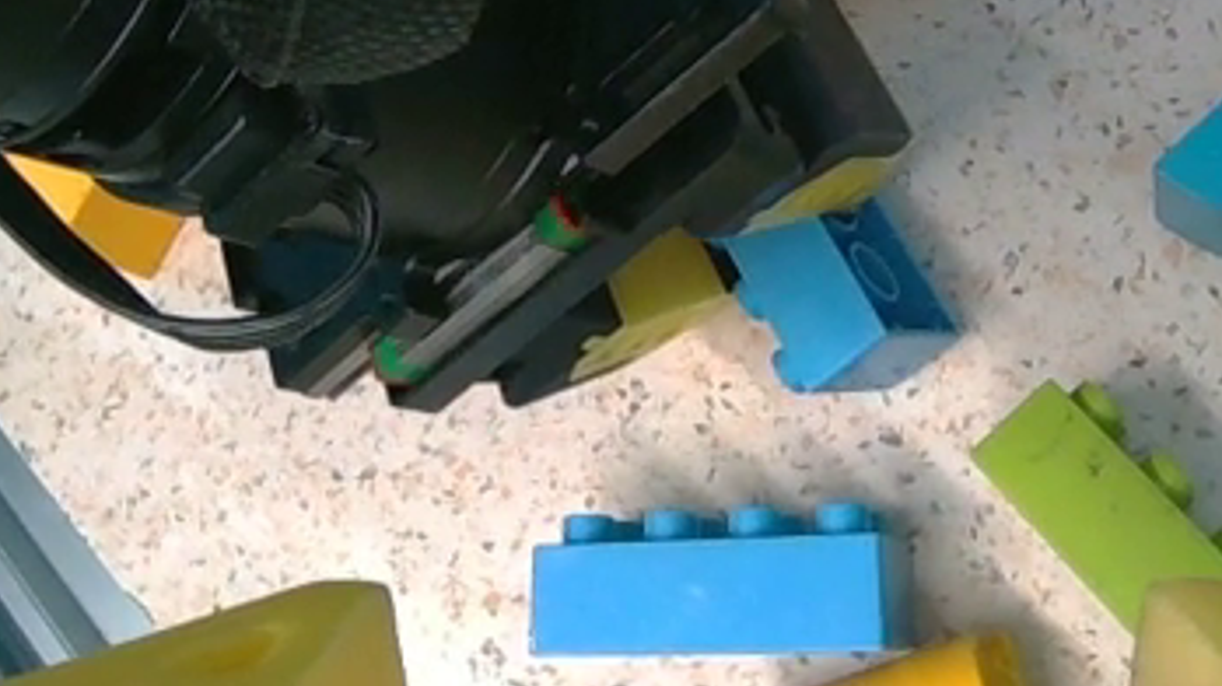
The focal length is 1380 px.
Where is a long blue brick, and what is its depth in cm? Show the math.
Pixel: (674, 582)
Edge pixels: (532, 584), (907, 578)
Size in the image = √((907 - 532)² + (584 - 578)²) = 375 px
Real size ≈ 6.6 cm
Depth = focal length × real size / size in the image = 1380 × 6.6 / 375 = 24.3 cm
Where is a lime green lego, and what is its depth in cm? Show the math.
Pixel: (1108, 509)
Edge pixels: (1068, 561), (1171, 462)
Size in the image = √((1171 - 1068)² + (561 - 462)²) = 143 px
Real size ≈ 2.3 cm
Depth = focal length × real size / size in the image = 1380 × 2.3 / 143 = 22.2 cm
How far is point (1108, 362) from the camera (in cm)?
25.8
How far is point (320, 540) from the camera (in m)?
0.292
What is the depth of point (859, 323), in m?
0.241
